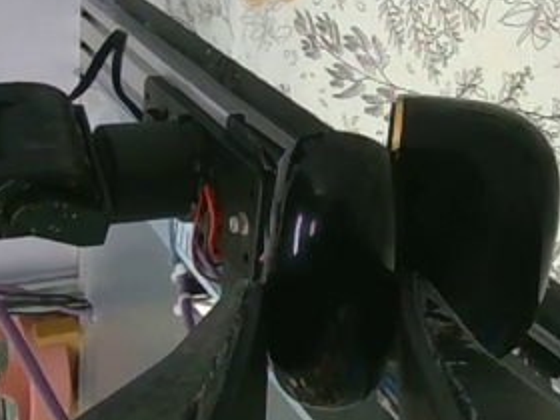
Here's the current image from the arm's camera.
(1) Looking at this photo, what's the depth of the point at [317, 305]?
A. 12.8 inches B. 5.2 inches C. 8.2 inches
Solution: B. 5.2 inches
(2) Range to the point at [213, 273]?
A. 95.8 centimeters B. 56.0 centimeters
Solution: B. 56.0 centimeters
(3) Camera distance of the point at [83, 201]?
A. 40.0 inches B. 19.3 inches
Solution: B. 19.3 inches
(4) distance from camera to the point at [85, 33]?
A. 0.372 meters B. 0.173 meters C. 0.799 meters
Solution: C. 0.799 meters
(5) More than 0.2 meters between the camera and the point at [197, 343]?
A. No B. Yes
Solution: A. No
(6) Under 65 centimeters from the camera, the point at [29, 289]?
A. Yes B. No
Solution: B. No
